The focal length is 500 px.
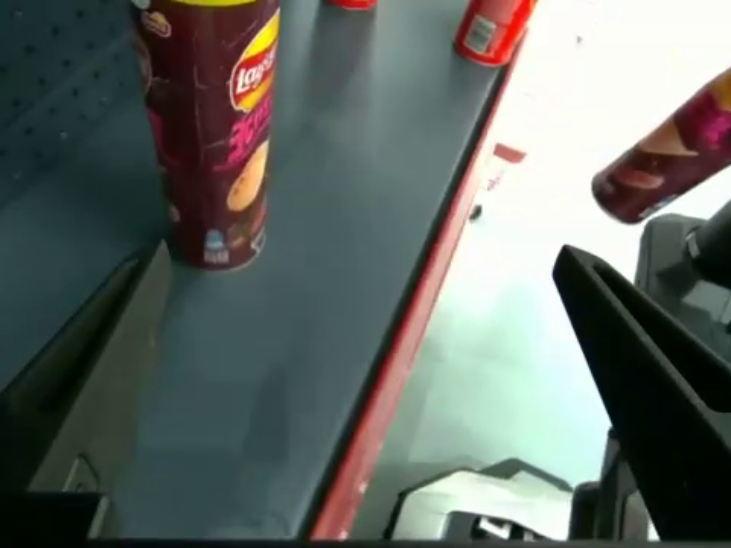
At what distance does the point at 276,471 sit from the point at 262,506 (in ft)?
0.068

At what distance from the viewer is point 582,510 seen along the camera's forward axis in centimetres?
51.9

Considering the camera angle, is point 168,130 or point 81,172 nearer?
point 168,130

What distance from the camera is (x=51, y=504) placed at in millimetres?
60

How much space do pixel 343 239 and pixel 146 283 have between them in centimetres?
28.8

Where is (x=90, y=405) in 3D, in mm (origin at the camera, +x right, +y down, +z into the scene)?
(-47, 22, 81)

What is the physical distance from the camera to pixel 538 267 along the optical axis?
1680 mm

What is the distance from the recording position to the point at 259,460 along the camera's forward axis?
11.65 inches

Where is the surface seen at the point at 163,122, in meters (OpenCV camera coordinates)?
(-0.103, -0.077, 0.249)

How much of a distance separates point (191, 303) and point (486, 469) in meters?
0.923

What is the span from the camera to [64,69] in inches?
14.17

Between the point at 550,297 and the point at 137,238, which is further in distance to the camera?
the point at 550,297

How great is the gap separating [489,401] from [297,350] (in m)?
1.171

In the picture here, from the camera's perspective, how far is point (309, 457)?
0.992ft

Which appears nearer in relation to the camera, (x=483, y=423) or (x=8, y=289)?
(x=8, y=289)

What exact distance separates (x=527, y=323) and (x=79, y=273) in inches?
55.63

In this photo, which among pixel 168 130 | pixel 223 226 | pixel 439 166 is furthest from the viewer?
pixel 439 166

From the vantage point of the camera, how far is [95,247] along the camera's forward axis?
351 mm

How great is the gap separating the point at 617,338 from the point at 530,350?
148.8 cm

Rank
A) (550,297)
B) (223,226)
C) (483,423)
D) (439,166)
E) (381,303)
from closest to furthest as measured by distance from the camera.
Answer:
(223,226) → (381,303) → (439,166) → (483,423) → (550,297)

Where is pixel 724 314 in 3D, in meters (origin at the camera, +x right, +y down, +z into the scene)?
(0.368, 0.042, 0.545)

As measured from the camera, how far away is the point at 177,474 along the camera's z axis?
0.284 meters

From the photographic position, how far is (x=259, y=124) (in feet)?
0.884
